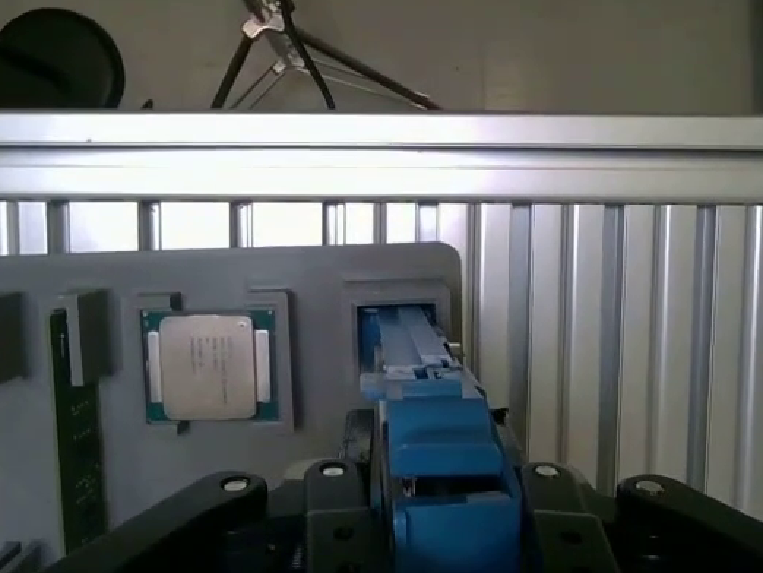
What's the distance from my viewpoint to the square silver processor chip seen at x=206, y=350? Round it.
9 inches
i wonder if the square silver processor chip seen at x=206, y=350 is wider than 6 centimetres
nope
